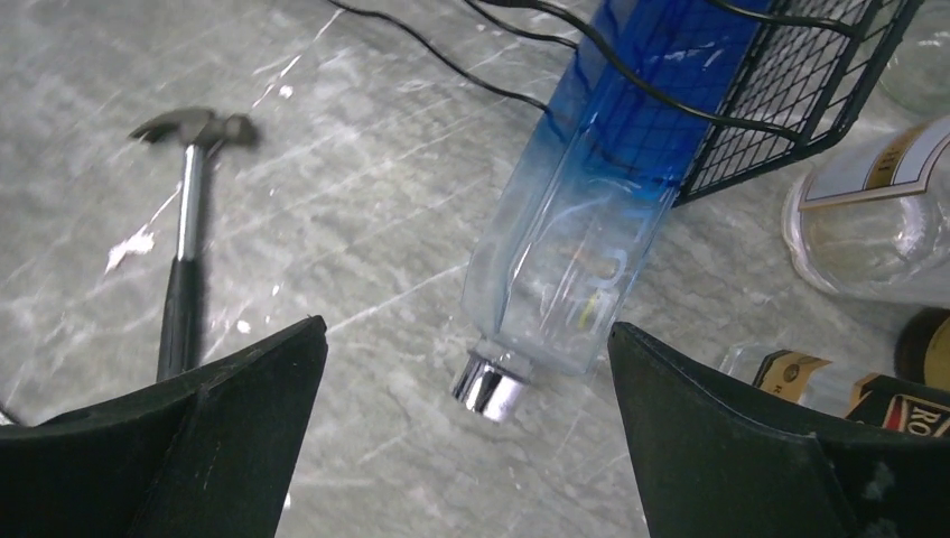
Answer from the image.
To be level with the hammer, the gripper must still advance six inches.
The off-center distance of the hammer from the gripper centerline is six inches left.
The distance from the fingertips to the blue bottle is six inches.
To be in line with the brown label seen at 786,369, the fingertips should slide six inches right.
